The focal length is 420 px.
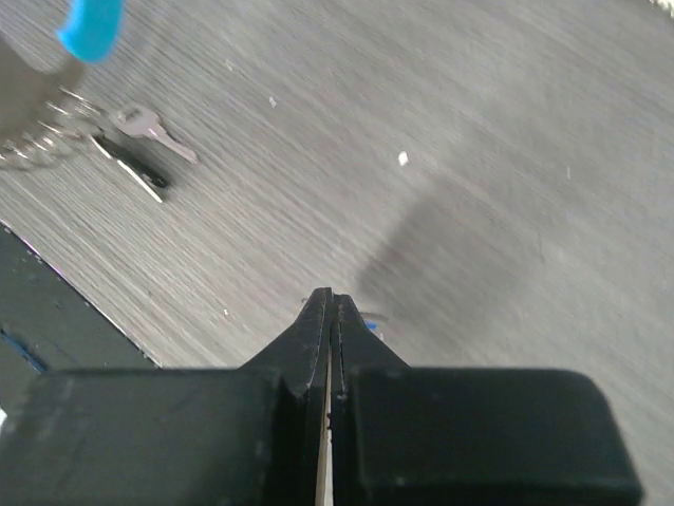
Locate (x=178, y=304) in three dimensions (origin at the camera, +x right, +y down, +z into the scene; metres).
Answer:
(-0.097, 0.032, 0.253)

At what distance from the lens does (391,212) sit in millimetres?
221

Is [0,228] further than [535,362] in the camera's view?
Yes

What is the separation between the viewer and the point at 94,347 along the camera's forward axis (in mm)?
268

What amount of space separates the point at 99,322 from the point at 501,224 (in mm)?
251

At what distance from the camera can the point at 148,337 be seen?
0.26 m

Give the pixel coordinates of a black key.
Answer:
(133,165)

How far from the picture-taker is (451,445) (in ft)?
0.10

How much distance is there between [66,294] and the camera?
0.27 m

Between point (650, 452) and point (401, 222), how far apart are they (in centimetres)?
16.7

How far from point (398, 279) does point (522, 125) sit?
99 millimetres

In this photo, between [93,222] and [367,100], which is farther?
[93,222]

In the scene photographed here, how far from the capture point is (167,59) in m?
0.24

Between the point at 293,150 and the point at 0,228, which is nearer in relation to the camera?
the point at 293,150

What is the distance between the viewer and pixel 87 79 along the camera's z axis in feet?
0.84

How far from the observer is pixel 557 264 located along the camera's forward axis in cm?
20.5

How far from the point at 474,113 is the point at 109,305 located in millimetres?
246

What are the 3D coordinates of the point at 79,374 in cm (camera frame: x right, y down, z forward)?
(-2.1, 1.0, 3.4)
